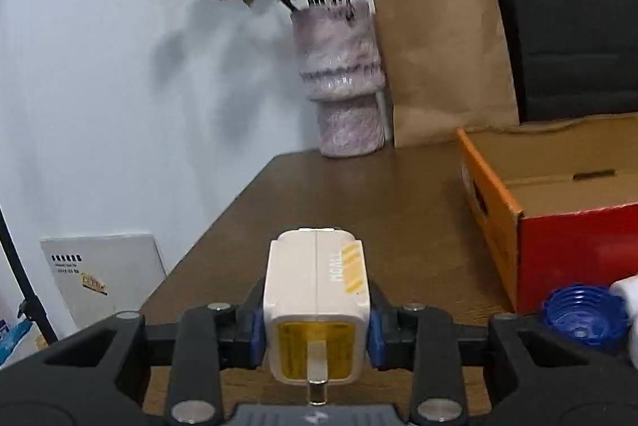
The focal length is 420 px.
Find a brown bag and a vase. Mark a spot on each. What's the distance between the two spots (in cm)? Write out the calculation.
Brown bag: at (440, 38), depth: about 62.9 cm
Vase: at (343, 77), depth: about 61.7 cm
Gap in the image plane: about 17.4 cm
Depth gap = 62.9 - 61.7 = 1.2 cm
Total distance = sqrt(gap in the image plane^2 + depth gap^2) = sqrt(17.4^2 + 1.2^2) = 17.4 cm
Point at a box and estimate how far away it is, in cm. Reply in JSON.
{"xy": [585, 227], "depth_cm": 20.8}
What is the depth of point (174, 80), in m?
0.799
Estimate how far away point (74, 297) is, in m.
1.060
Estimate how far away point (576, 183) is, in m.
0.402
